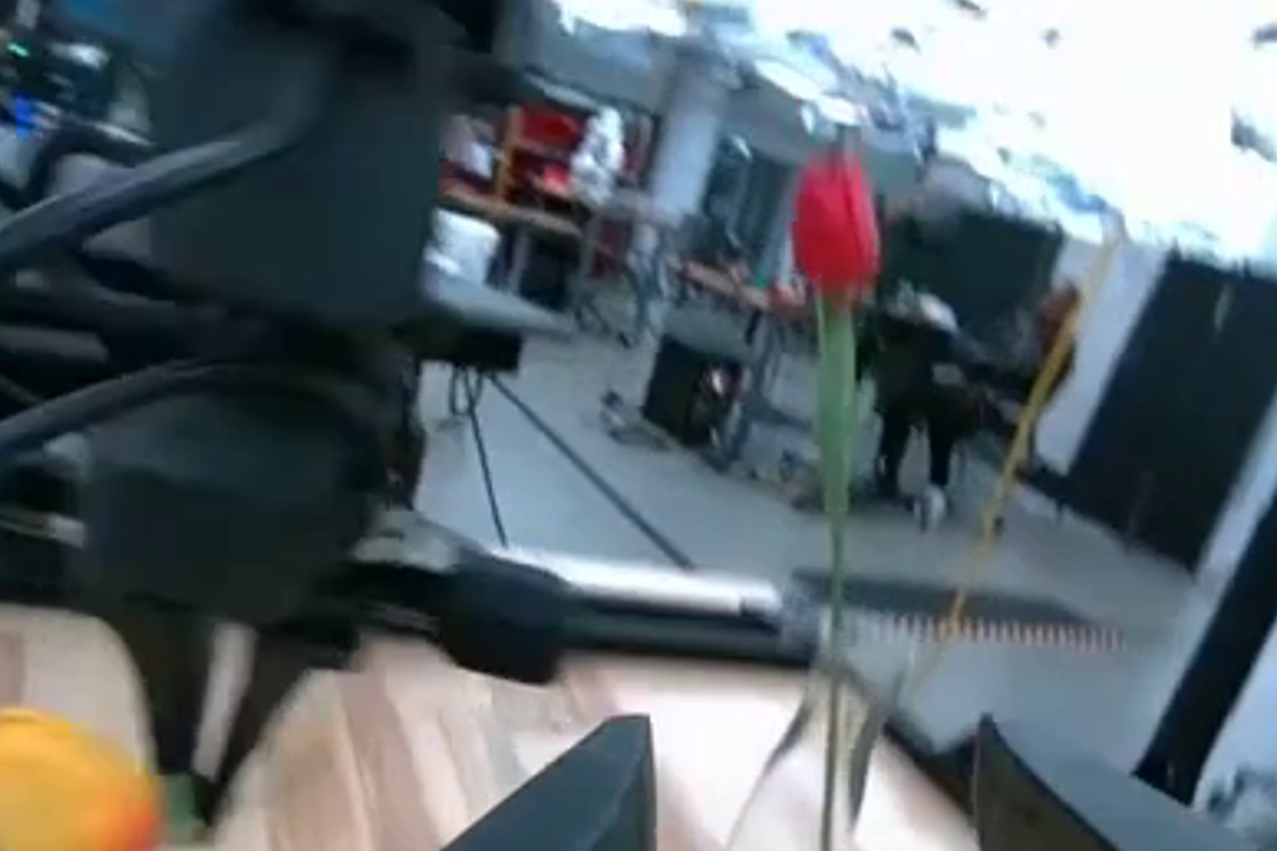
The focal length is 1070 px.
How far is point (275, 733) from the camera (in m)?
0.531
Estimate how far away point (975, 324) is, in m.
5.261
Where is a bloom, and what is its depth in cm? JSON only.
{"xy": [829, 202], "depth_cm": 39.3}
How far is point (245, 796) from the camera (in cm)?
47.7
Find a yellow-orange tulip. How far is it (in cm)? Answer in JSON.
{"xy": [61, 803], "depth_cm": 23.8}
